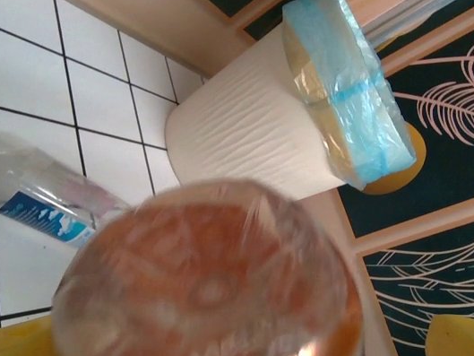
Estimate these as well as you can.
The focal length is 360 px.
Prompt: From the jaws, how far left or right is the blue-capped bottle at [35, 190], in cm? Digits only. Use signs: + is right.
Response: -18.5

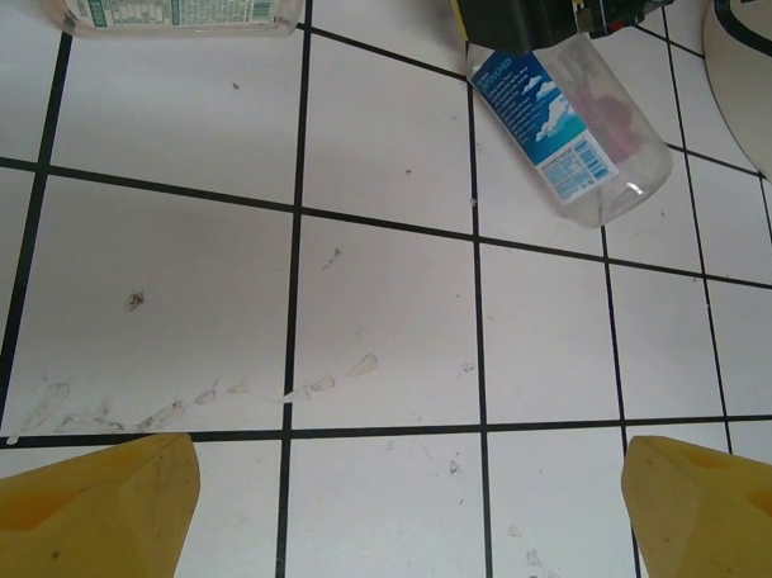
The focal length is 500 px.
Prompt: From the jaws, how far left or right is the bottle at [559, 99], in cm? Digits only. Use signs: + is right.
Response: 7.9

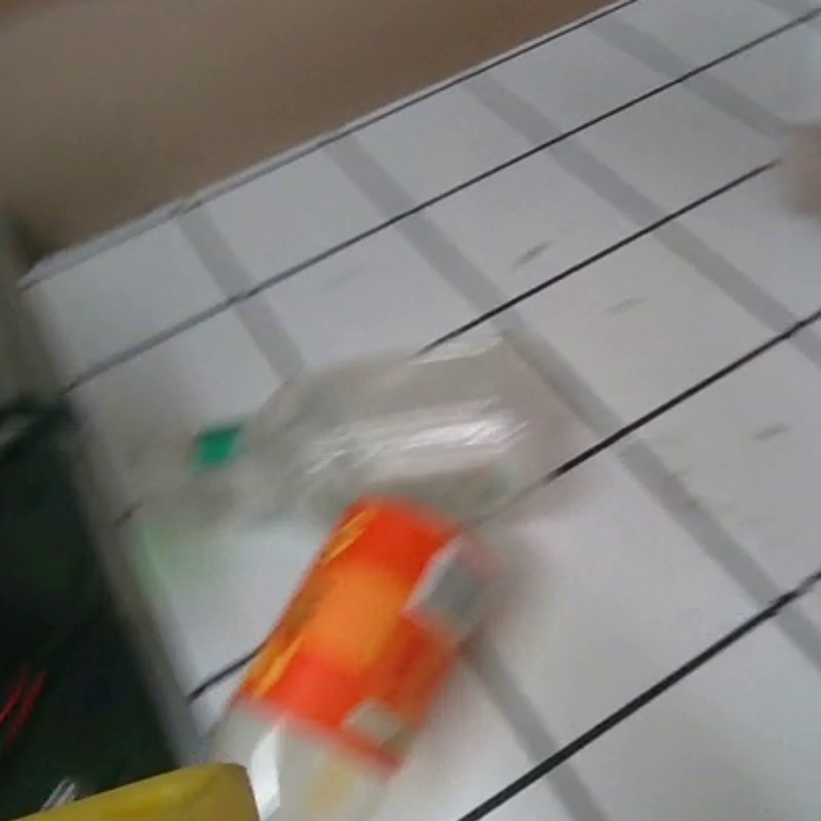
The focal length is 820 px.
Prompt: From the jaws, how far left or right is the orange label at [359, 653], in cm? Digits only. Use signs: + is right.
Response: -5.3

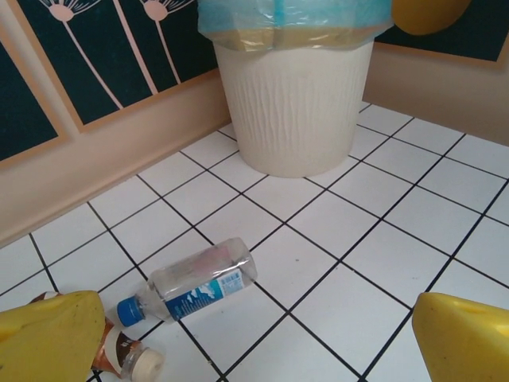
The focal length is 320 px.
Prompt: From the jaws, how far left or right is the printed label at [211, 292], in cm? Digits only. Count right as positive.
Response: -5.0

